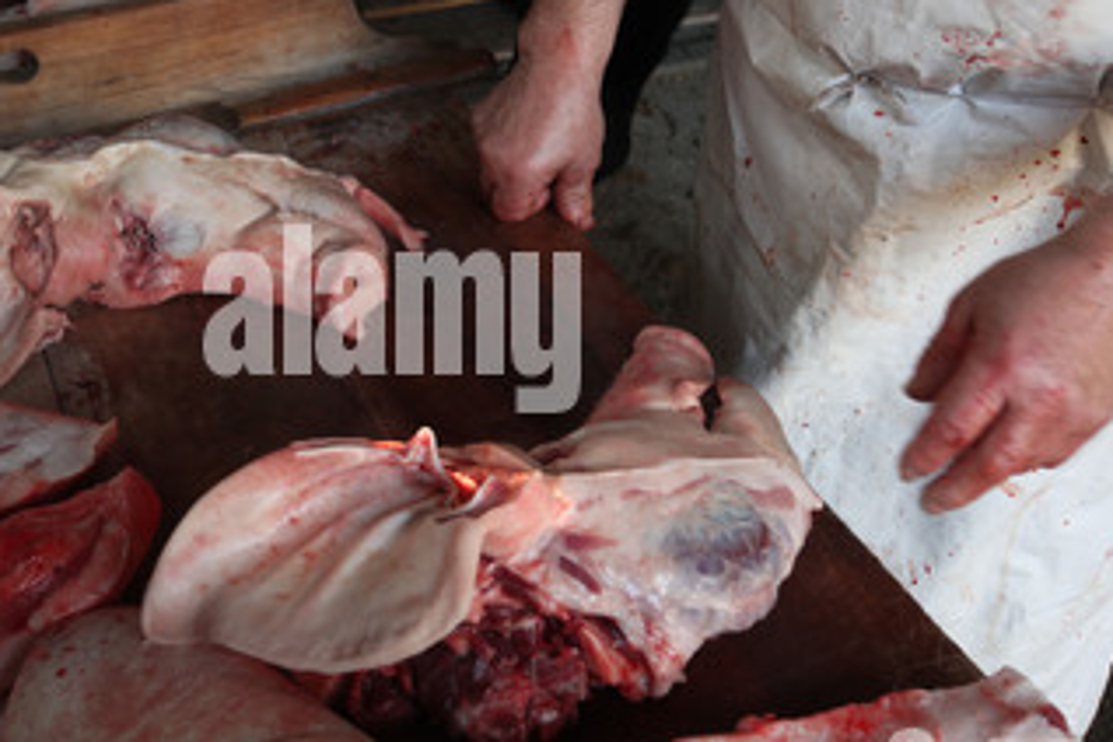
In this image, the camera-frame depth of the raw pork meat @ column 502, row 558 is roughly 41.9 inches.
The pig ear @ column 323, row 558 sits 41.1 inches from the camera.
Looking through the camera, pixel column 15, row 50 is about 58.8 inches away.
